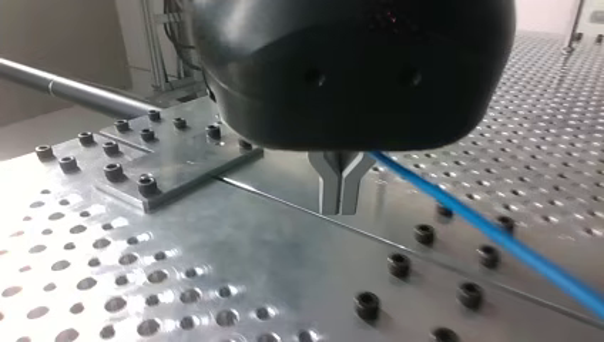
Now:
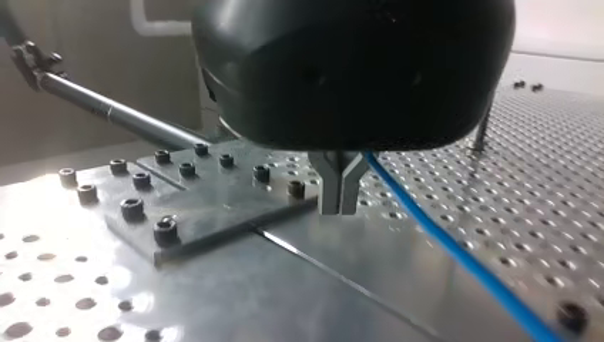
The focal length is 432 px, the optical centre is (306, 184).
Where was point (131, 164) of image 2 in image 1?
[96, 135]
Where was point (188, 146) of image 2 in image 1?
[136, 111]
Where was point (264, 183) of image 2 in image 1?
[217, 139]
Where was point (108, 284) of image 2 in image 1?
[113, 228]
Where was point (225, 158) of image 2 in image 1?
[178, 121]
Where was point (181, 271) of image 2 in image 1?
[167, 213]
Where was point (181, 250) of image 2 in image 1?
[163, 198]
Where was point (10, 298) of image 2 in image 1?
[42, 247]
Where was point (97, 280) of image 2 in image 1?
[103, 226]
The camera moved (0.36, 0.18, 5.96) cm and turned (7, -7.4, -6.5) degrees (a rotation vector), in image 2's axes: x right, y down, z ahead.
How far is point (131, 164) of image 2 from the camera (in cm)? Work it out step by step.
Match in image 1: (96, 135)
Lens distortion: small
Corrected for the turn = (96, 135) rotated by (-7, 7.4, 6.5) degrees = (166, 170)
Shift in x = 166 - 131 = 35 px
Pixels from centre = 166 - 306 = -140 px
Depth = (focal length * move right - pixels from centre * move ahead) / shift = (432 * 0.36 - (-140) * 5.96) / 35 = (155.52 - (-834.4)) / 35 = 989.92 / 35 = 28.3 cm
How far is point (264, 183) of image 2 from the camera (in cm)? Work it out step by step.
Match in image 1: (217, 139)
Lens distortion: small
Corrected for the turn = (217, 139) rotated by (-7, 7.4, 6.5) degrees = (277, 186)
Shift in x = 277 - 264 = 13 px
Pixels from centre = 277 - 306 = -29 px
Depth = (focal length * move right - pixels from centre * move ahead) / shift = (432 * 0.36 - (-29) * 5.96) / 13 = (155.52 - (-172.84)) / 13 = 328.36 / 13 = 25.3 cm
